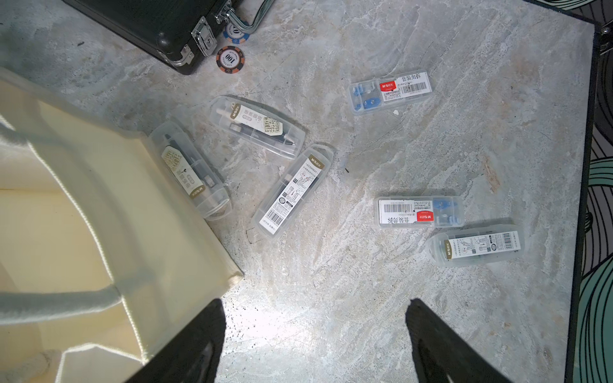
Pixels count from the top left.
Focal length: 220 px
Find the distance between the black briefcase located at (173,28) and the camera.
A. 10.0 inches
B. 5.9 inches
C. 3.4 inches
A
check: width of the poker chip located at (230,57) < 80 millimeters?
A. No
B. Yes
B
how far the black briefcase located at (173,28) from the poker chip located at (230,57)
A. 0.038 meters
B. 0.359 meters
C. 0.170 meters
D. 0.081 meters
D
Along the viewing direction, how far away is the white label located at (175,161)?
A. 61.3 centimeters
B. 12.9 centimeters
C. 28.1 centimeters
C
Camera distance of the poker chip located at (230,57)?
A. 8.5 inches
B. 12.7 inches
B
